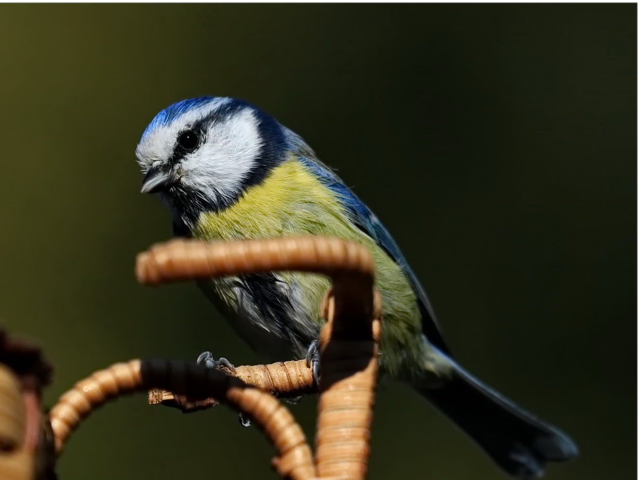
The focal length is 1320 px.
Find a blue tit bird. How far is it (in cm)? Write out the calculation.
Position in the image: (282, 308)
Edges: (158, 115), (542, 471)
Apparent span = sqrt((542 - 158)^2 + (471 - 115)^2) = 524 px
True span ≈ 10.6 cm
Depth = focal length * true span / apparent span = 1320 * 10.6 / 524 = 26.7 cm
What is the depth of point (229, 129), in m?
0.274
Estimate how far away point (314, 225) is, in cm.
25.6
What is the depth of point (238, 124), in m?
0.276
